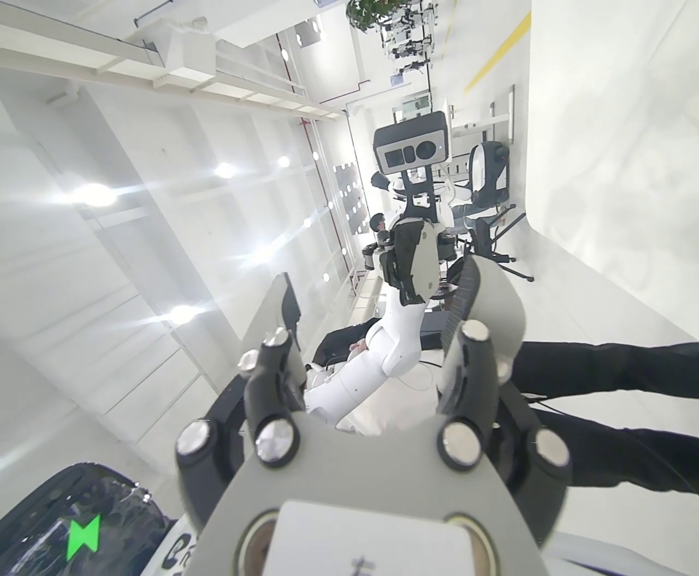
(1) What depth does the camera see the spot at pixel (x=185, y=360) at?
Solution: ~4.38 meters
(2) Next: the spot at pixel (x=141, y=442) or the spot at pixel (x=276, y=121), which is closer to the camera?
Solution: the spot at pixel (x=141, y=442)
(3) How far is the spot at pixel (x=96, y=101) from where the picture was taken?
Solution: ~3.70 meters
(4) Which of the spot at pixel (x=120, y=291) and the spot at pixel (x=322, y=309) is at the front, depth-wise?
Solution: the spot at pixel (x=120, y=291)
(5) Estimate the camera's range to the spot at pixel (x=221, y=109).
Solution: ~5.17 meters
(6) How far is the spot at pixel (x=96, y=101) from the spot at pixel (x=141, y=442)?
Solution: ~5.35 meters
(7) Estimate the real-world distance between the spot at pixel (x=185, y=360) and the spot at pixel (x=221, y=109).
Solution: ~5.11 meters
